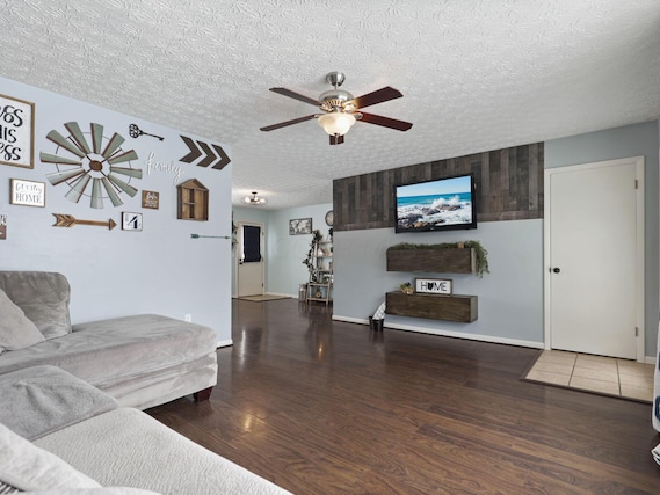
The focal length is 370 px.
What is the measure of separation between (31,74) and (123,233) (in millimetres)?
1355

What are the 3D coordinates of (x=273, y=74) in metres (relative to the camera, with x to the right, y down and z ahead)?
(-0.40, -1.22, 2.61)

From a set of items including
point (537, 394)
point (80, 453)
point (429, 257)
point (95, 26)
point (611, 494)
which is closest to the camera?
point (80, 453)

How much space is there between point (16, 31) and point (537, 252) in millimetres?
4800

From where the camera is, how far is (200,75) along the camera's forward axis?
8.71ft

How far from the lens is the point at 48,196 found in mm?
3019

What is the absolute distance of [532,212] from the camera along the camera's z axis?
4158 millimetres

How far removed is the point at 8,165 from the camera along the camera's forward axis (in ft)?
9.29

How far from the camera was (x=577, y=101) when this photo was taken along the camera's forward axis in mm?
3002

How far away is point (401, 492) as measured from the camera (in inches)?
65.8

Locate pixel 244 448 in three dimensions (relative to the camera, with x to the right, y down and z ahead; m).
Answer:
(-0.48, 1.12, 2.07)

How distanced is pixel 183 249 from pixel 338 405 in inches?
91.1

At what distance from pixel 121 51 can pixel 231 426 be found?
2462 millimetres

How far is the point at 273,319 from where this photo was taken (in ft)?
20.2

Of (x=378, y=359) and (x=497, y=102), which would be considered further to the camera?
(x=378, y=359)

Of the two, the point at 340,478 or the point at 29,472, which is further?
the point at 340,478

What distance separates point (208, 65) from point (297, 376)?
2.53 metres

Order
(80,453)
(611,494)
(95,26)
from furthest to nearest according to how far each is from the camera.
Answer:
(95,26), (611,494), (80,453)

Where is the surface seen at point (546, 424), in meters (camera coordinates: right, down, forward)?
(1.38, 1.13, 2.28)

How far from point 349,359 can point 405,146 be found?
2.49 metres

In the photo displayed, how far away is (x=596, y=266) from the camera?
147 inches

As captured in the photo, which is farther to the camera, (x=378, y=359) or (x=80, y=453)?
(x=378, y=359)

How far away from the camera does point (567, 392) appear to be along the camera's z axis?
2.80 metres
